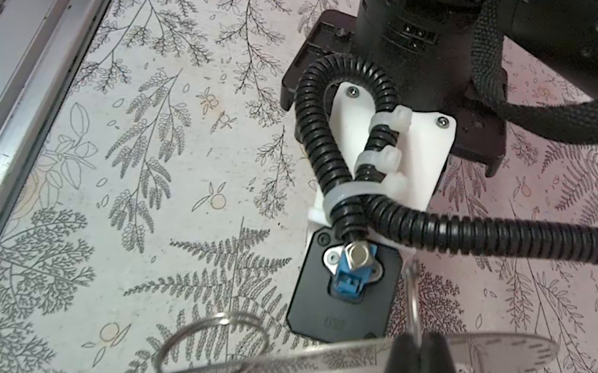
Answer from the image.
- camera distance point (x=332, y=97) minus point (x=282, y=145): -117 millimetres
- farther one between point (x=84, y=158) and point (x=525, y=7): point (x=84, y=158)
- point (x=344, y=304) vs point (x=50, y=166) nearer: point (x=344, y=304)
